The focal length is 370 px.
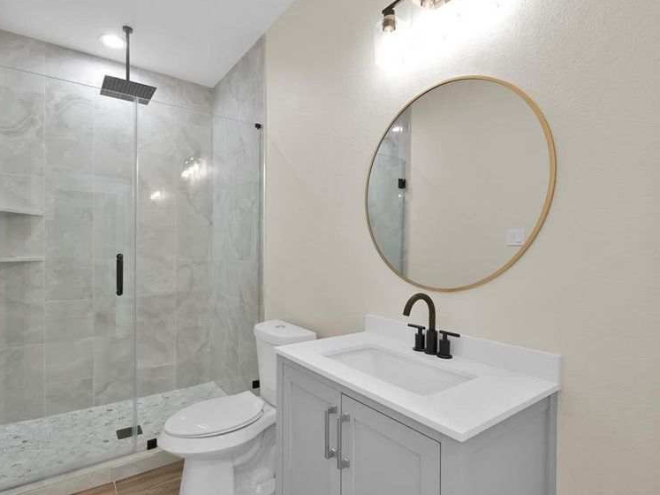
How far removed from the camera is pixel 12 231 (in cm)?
199

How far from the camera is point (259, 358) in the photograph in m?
1.97

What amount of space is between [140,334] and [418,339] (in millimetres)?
1851

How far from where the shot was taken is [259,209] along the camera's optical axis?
248 centimetres

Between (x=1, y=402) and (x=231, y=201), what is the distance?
1.79m

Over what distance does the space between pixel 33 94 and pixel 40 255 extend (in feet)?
2.95

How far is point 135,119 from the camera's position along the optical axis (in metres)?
2.29

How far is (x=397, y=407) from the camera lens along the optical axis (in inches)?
35.6

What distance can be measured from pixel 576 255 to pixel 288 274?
1480mm

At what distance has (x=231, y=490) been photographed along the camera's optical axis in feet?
5.37

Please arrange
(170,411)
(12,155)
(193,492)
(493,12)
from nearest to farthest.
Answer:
(493,12), (193,492), (12,155), (170,411)

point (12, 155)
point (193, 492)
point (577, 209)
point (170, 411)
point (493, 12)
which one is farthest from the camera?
point (170, 411)

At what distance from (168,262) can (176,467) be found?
1.26 m

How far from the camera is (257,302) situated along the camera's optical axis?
2.46 meters

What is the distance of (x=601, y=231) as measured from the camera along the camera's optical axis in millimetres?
978

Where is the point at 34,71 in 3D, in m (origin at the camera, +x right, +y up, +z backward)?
(-2.03, 1.21, -2.49)

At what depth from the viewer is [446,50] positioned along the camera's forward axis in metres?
1.35

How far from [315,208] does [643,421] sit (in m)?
1.47

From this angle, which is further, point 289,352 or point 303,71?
point 303,71

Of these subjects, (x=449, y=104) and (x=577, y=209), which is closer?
(x=577, y=209)

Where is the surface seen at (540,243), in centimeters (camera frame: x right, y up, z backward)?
(61, 1, -110)

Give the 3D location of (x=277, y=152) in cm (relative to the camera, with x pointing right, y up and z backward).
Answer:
(-33, 59, -231)
